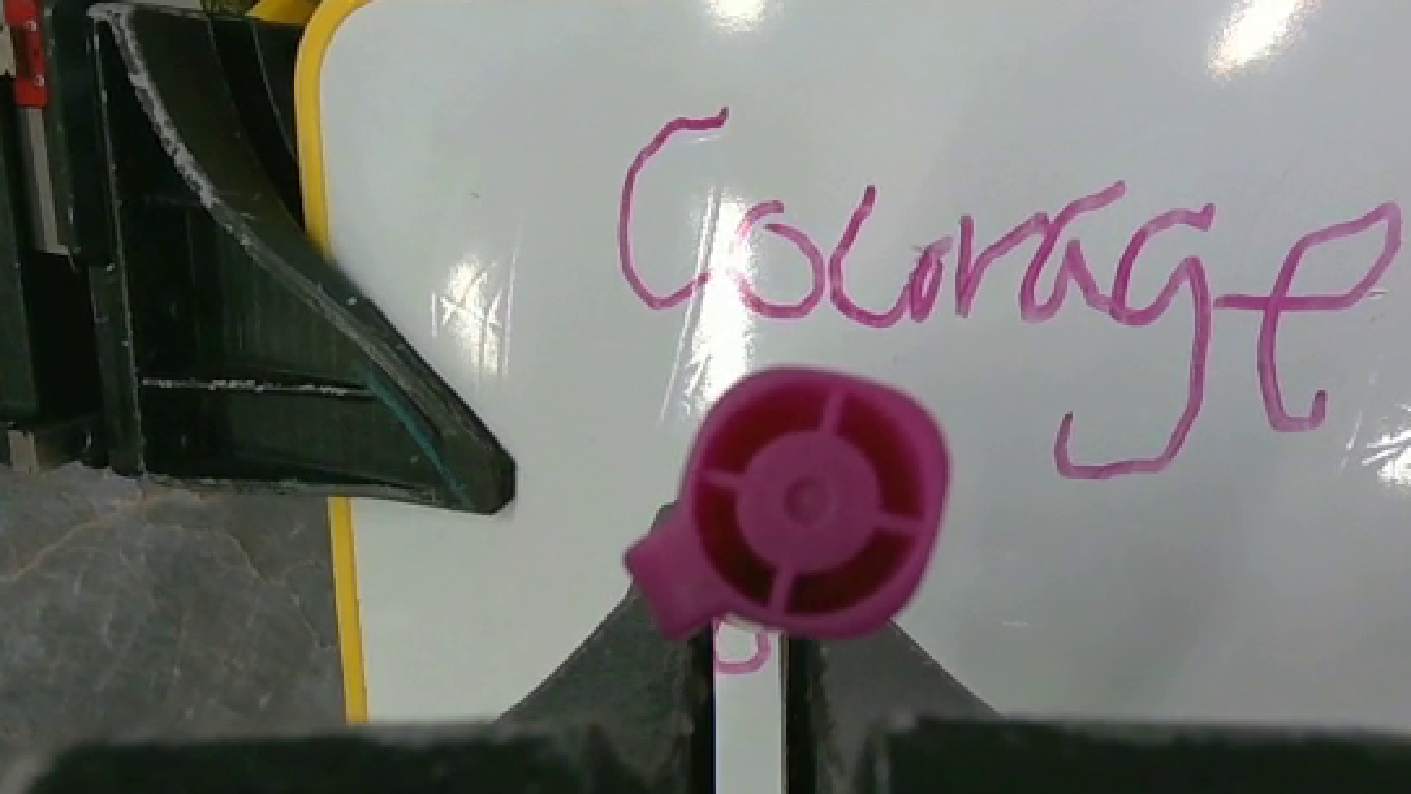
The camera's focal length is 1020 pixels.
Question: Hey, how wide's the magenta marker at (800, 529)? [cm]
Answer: 1.8

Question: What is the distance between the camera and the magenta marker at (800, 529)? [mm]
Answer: 68

